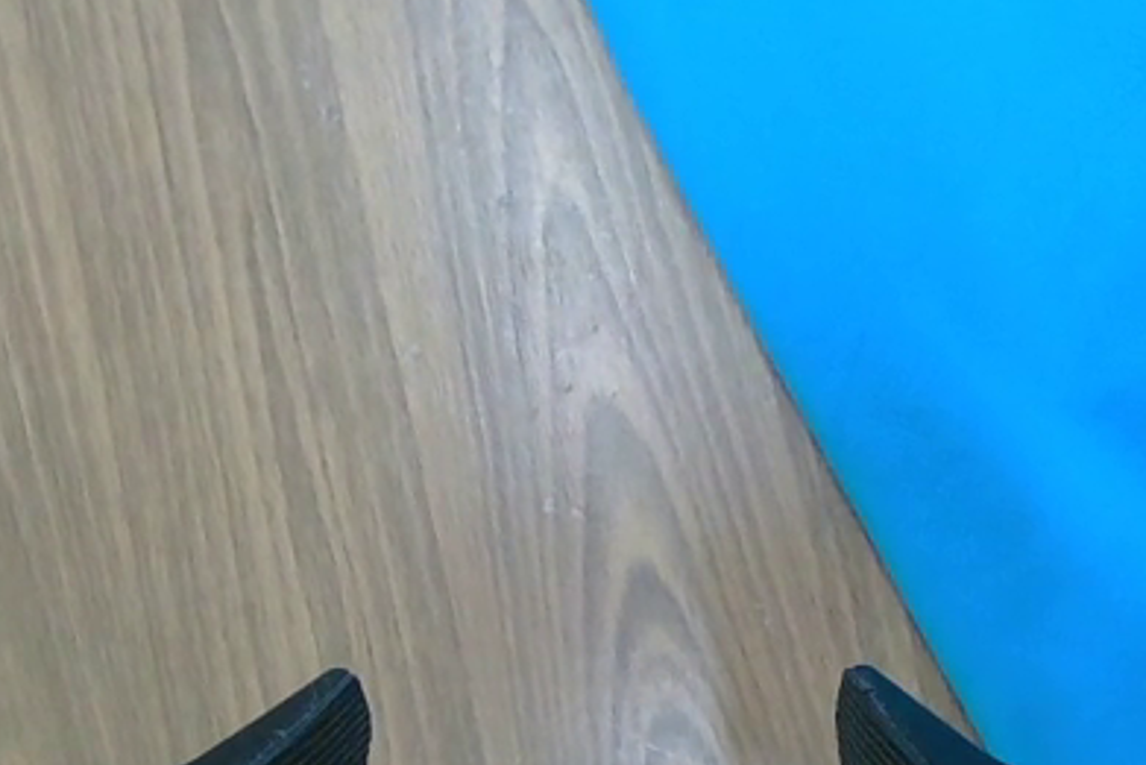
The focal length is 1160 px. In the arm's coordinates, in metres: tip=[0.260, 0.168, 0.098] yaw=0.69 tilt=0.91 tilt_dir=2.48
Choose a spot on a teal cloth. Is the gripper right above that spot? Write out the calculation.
Teal cloth: at (1124, 174)
Spot straight below the gripper: (725, 647)
Offset right in the picture ≈ 0.076 m
Offset up in the picture ≈ 0.088 m
Picture right, in the arm's axes = (cos(yaw), sin(yaw)) = (cos(0.69), sin(0.69)) = (0.771, 0.637)
Picture up, in the arm's axes = (-sin(yaw), cos(yaw)) = (-0.637, 0.771)
Move = offset right × picture right + offset up × picture up = 0.076 × (0.771, 0.637) + 0.088 × (-0.637, 0.771) = (0.003, 0.116) m
Goal = tip + move = (0.260, 0.168) + (0.003, 0.116) = (0.263, 0.284) m
Length of the move = √(0.003² + 0.116²) = 0.116 m
Lined up (within 0.02 m)? 0.116 ≥ 0.02, so no
